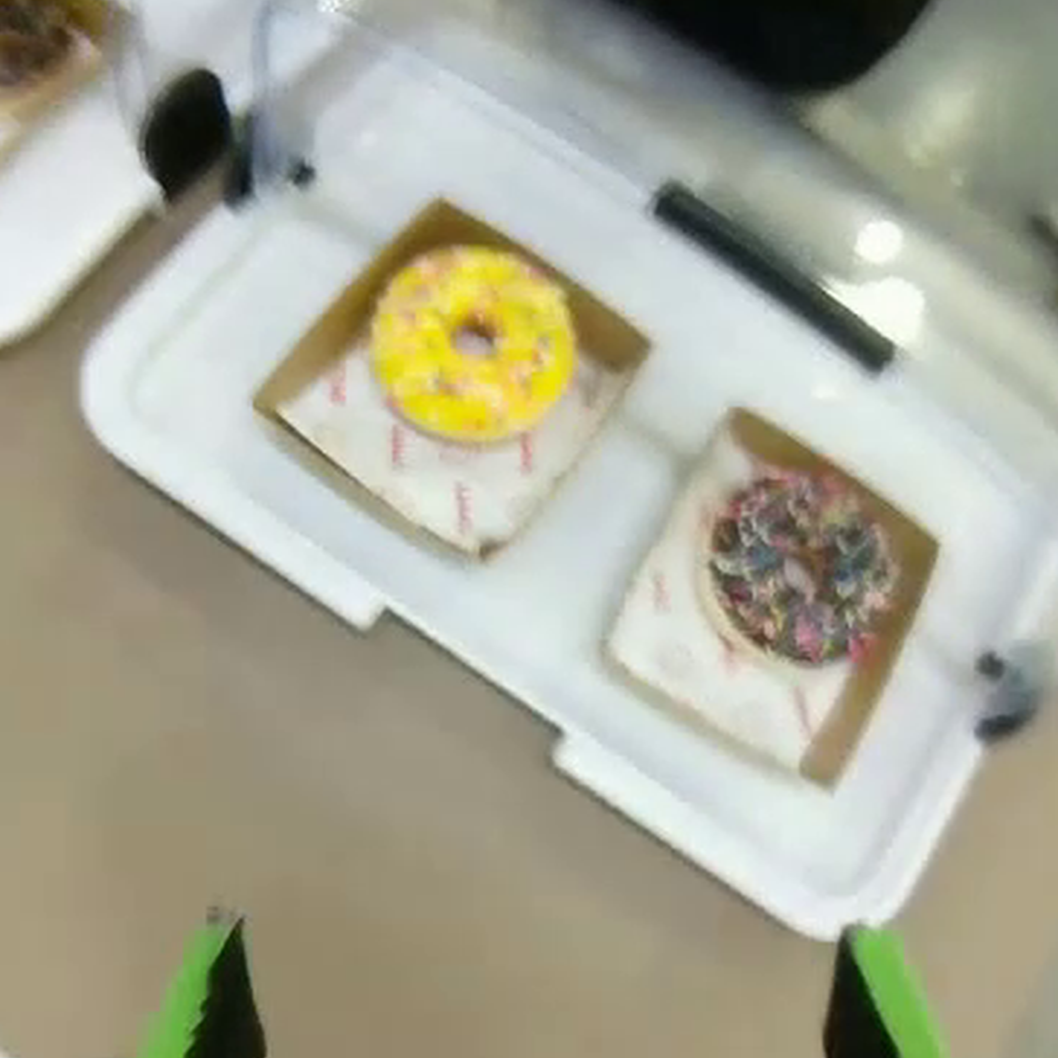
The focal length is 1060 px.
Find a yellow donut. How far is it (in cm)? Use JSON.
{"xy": [469, 332], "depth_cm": 47.2}
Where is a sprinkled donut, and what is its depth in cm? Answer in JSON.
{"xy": [797, 565], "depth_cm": 46.5}
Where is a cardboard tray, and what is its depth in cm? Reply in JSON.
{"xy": [56, 88], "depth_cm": 46.5}
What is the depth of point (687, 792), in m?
0.475
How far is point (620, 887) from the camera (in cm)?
47.5
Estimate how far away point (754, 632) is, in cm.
45.9
